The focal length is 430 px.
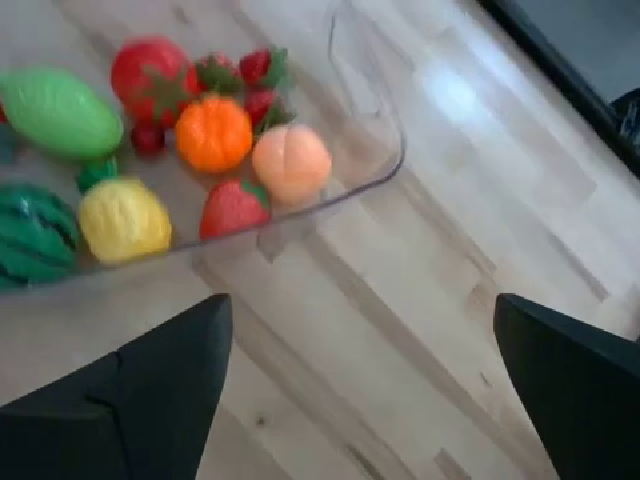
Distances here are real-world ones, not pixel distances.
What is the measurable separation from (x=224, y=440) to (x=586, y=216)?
1.251 feet

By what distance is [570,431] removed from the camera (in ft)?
0.257

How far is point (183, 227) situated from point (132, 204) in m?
0.056

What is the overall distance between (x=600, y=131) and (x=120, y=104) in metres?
0.462

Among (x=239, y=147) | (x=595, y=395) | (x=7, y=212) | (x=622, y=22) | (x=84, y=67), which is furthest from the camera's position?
(x=622, y=22)

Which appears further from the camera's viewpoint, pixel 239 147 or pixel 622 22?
pixel 622 22

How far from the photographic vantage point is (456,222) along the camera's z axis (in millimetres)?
371

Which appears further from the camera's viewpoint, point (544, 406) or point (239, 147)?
point (239, 147)

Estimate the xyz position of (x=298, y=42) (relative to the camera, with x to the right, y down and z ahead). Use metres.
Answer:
(-0.019, -0.173, 0.378)

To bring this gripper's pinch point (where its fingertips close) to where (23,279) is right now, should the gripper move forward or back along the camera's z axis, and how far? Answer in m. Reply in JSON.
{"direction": "forward", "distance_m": 0.117}

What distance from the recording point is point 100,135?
0.277 meters

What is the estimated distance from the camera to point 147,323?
0.928 ft

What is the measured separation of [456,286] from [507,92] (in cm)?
21.7

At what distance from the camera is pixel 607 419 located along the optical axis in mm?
69

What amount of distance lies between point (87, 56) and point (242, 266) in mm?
192

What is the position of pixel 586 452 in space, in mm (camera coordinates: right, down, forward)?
(47, 38, 75)

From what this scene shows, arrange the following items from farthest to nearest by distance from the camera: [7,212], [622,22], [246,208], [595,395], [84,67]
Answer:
1. [622,22]
2. [84,67]
3. [246,208]
4. [7,212]
5. [595,395]

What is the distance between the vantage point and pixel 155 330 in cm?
8.5

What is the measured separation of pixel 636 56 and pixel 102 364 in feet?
8.740

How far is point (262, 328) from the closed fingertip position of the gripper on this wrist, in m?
0.205

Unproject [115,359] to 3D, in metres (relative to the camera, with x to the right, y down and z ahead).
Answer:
(-0.033, 0.020, 0.072)

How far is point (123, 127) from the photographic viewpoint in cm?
31.0

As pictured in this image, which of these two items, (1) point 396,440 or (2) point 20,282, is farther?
(1) point 396,440

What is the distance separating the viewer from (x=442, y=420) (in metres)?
0.317

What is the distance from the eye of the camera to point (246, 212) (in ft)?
0.897

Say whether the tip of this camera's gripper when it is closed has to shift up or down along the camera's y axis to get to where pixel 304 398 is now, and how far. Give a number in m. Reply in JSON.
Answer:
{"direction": "down", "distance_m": 0.089}

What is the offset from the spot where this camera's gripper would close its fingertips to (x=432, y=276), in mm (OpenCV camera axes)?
(77, 11, 241)
